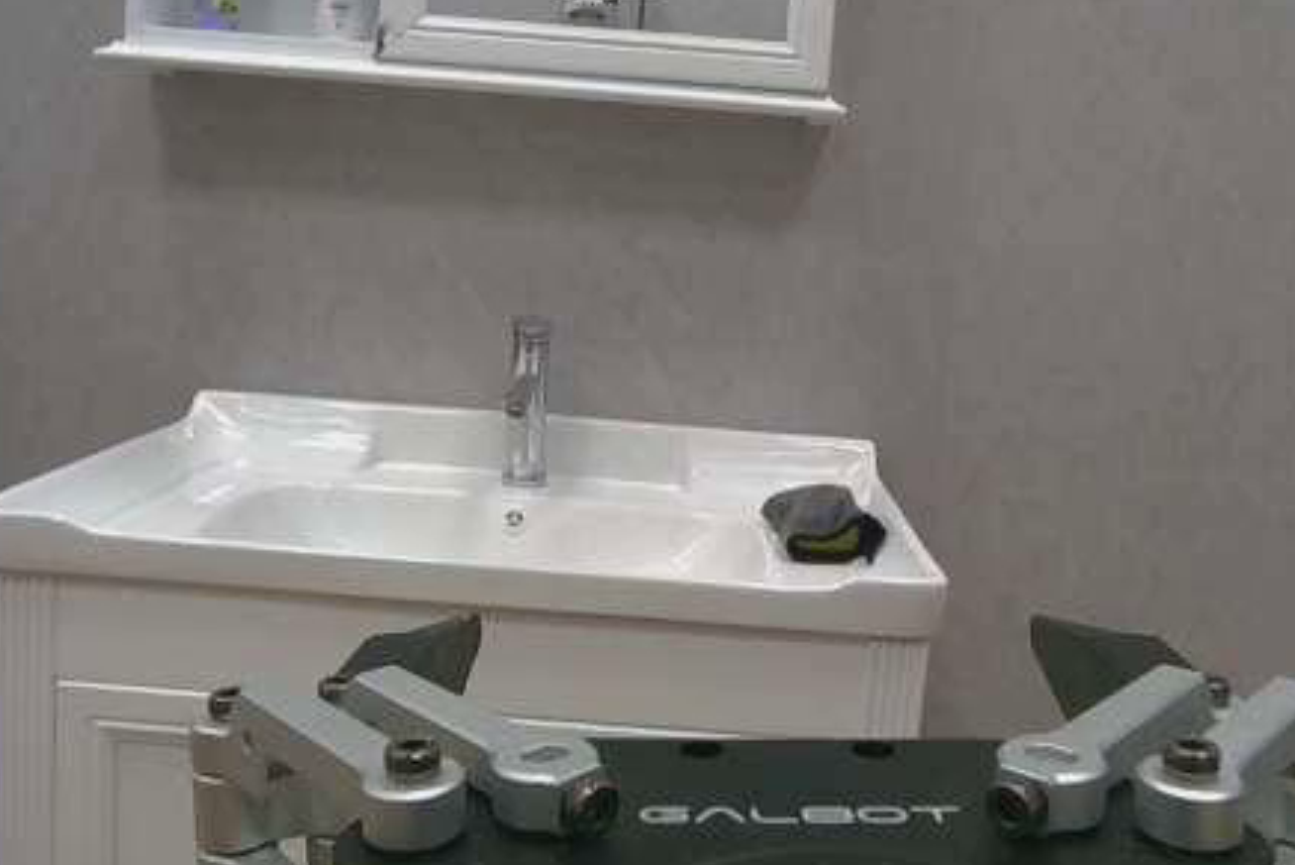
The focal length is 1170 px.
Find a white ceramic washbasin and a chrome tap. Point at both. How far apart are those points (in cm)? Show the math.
White ceramic washbasin: at (271, 494), depth ≈ 122.0 cm
Chrome tap: at (527, 331), depth ≈ 128.7 cm
Gap in the image plane ≈ 31.2 cm
Depth gap = 128.7 - 122.0 = 6.7 cm
Total distance = √(gap in the image plane² + depth gap²) = √(31.2² + 6.7²) = 31.9 cm
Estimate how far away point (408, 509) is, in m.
1.278
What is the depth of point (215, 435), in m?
1.333
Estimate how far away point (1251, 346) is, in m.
1.389
